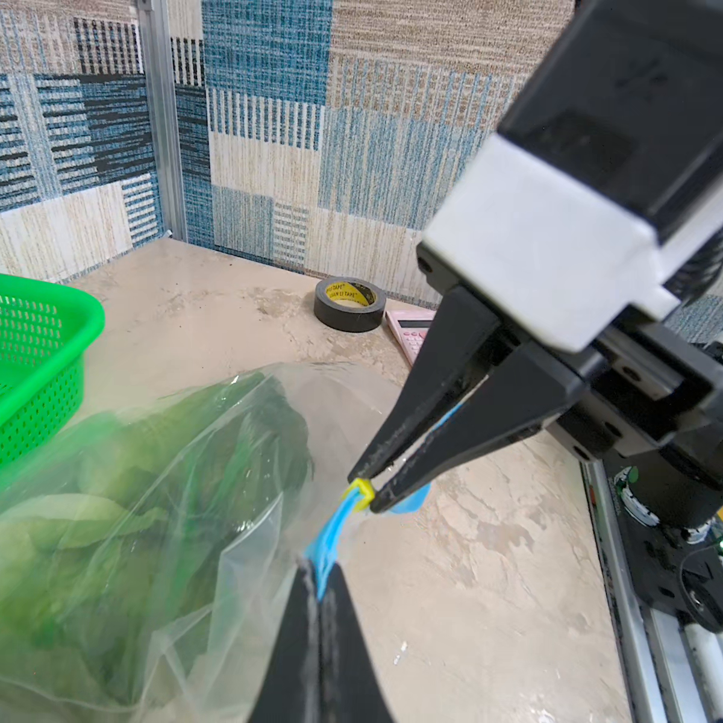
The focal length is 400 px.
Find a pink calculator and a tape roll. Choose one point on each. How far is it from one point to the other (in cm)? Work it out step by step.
Pink calculator: pixel (410, 325), depth: about 59.4 cm
Tape roll: pixel (346, 309), depth: about 56.5 cm
Difference across the image: about 9.7 cm
Depth difference = 59.4 - 56.5 = 2.9 cm
Distance = sqrt(difference across the image^2 + depth difference^2) = sqrt(9.7^2 + 2.9^2) = 10.1 cm
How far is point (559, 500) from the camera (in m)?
0.383
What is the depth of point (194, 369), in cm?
47.5
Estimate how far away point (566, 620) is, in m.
0.298
